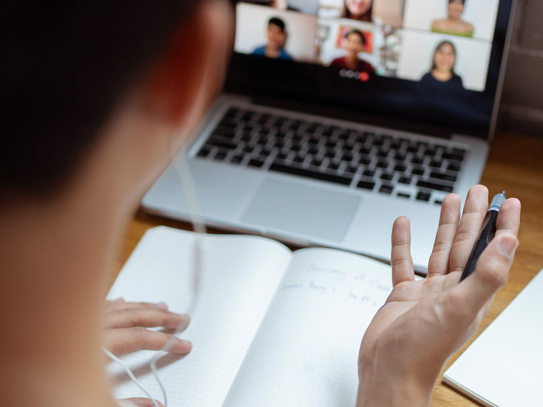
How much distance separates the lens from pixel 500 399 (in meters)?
0.46

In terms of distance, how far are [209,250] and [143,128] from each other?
0.43 metres

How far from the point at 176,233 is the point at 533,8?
25.2 inches

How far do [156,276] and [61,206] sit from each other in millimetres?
411

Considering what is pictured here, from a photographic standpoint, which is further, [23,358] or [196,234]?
[196,234]

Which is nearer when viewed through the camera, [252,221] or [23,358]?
[23,358]

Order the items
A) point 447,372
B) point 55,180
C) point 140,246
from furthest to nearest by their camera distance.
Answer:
point 140,246, point 447,372, point 55,180

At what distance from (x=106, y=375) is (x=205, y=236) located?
1.07ft

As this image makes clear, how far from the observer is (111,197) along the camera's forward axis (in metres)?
0.24

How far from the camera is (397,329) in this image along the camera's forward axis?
41cm

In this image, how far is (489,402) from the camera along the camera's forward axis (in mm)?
463

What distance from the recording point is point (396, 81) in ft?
2.59

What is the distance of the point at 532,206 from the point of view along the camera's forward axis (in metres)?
0.71

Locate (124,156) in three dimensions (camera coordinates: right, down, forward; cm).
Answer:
(-7, -2, 23)

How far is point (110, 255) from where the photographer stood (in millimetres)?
276

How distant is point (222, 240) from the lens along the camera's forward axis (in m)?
0.66

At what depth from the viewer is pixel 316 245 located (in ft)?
2.12

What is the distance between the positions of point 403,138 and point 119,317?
1.62ft

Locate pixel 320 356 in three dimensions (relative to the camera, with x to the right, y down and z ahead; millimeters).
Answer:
(48, 151, 503)

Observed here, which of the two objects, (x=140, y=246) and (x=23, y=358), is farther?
(x=140, y=246)

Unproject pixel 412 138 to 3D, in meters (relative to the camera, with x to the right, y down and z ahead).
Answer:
(0.22, -0.10, 0.79)

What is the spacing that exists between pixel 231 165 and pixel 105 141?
0.54 metres

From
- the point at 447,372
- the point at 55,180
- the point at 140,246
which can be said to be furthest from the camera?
the point at 140,246
